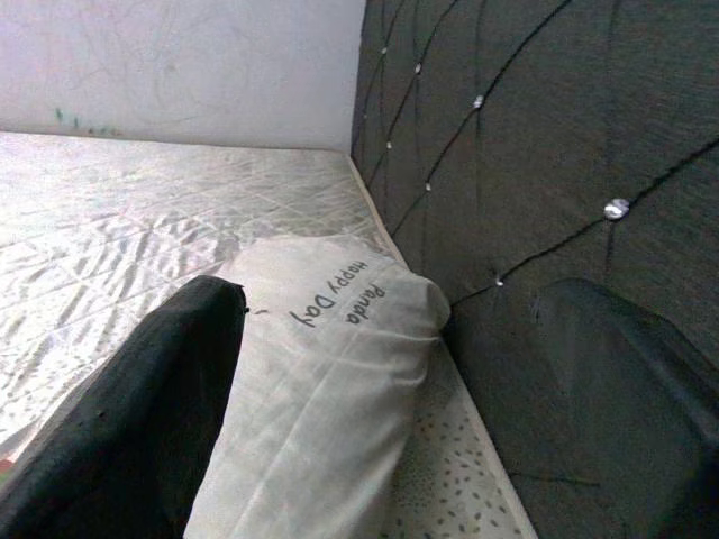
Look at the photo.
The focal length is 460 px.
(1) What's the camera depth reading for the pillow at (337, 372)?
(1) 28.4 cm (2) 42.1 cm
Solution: (2)
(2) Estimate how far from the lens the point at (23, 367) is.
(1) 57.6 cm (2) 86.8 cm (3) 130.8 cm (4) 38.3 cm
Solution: (1)
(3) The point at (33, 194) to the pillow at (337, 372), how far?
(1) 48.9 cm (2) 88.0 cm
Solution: (2)
